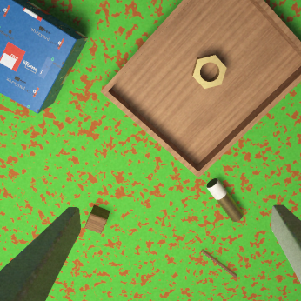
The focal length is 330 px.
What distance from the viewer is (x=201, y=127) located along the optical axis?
45.6 cm

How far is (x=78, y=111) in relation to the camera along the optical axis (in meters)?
0.459

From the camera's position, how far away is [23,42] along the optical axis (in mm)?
374

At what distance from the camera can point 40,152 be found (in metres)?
0.484

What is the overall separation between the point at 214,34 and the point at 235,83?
0.230 ft

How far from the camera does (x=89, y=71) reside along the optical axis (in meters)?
0.439

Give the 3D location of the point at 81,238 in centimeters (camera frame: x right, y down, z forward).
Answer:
(-10.7, 13.7, 53.3)

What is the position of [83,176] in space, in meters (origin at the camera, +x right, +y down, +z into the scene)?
(-0.098, 0.037, 0.494)

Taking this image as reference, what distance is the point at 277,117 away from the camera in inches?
17.67

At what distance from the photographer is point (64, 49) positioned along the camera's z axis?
1.226 feet

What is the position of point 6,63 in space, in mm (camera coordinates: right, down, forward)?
(-164, -99, 383)

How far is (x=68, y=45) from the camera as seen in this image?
0.372 meters

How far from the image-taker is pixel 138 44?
42.3 centimetres

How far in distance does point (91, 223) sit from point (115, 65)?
22.8 centimetres
